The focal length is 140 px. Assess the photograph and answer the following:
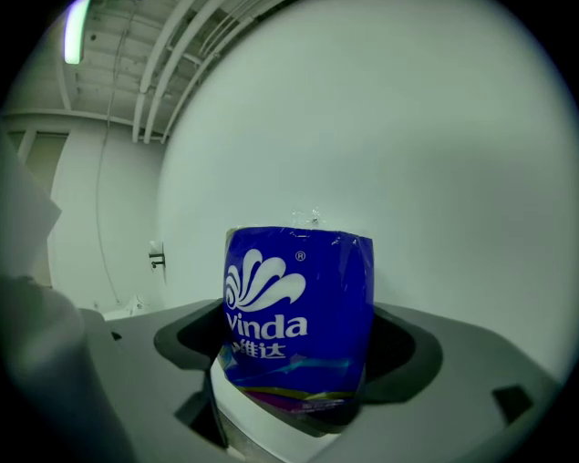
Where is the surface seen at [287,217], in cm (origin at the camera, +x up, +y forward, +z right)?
(1.7, 16.0, -0.2)

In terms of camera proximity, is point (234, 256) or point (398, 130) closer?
point (234, 256)

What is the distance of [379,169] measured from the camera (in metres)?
0.104

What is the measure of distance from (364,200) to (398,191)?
3.1 cm

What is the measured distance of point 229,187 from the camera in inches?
9.41

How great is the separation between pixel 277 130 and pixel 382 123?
138 mm

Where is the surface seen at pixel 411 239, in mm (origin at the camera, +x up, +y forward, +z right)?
(-6, 90, 98)

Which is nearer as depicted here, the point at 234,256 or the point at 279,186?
the point at 234,256

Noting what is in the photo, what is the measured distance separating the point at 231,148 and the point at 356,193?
0.859 feet

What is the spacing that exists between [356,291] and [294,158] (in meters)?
0.157

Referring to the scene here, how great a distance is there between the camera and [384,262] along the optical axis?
102 millimetres

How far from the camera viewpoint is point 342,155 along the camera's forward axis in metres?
0.124

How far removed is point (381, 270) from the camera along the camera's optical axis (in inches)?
4.03

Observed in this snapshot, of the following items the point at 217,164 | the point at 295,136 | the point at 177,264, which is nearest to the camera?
the point at 295,136

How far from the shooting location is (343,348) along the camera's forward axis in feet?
0.161

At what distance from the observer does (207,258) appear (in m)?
0.287

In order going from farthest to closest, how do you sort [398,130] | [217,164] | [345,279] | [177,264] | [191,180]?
1. [177,264]
2. [191,180]
3. [217,164]
4. [398,130]
5. [345,279]

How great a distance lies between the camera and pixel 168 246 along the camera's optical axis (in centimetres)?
55.4

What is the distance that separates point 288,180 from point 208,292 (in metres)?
0.312

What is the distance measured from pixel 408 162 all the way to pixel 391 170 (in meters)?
0.017

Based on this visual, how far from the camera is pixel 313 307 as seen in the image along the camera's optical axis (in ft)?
0.168

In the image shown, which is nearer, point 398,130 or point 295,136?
point 398,130

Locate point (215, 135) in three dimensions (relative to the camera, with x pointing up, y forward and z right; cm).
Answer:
(26.3, 30.5, -20.1)
